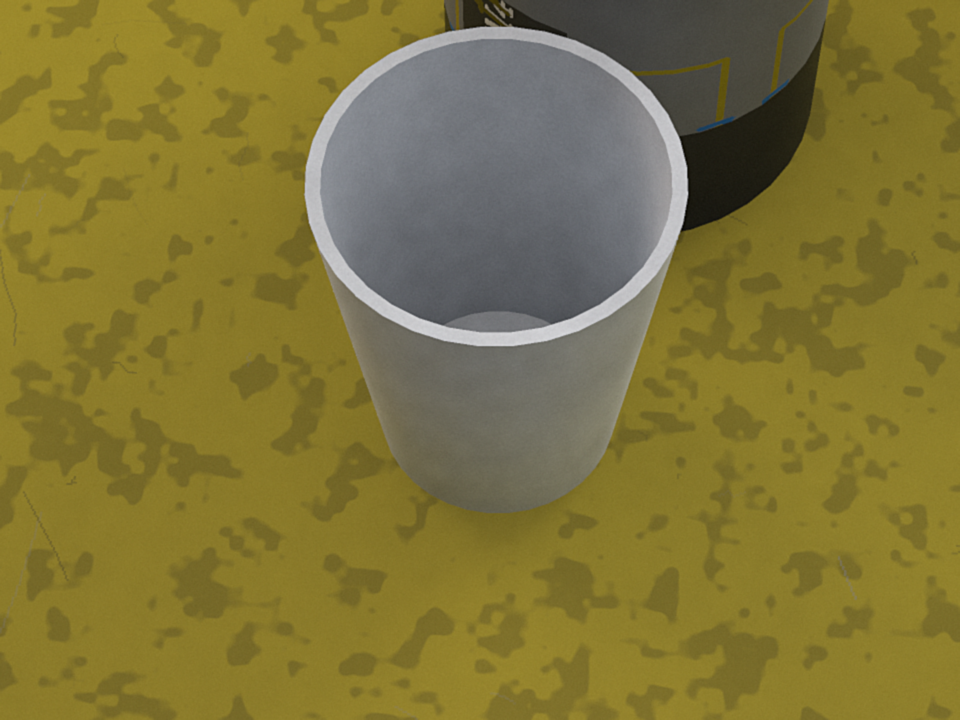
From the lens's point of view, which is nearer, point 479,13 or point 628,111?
point 628,111

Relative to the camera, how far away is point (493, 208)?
0.593 meters

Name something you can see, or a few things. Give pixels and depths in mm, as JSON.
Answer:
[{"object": "cup", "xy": [496, 239], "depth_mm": 601}]

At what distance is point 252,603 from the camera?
590mm

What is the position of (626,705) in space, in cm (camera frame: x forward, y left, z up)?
(57.8, -3.1, -7.3)

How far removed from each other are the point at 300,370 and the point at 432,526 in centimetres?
5.0

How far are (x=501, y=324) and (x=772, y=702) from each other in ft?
0.352

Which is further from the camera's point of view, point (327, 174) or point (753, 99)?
point (753, 99)

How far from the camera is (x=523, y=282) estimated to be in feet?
2.009

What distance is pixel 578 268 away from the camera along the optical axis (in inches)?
23.56

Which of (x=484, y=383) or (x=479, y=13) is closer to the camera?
(x=484, y=383)

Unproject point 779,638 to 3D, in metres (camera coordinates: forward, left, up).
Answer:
(0.585, -0.064, -0.060)

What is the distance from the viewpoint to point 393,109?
0.557 metres

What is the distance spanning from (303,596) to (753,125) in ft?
0.476

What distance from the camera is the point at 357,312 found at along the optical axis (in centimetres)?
53.0

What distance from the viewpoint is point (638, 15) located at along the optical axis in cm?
56.2

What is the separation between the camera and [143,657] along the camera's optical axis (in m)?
0.584

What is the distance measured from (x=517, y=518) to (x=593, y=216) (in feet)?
0.228
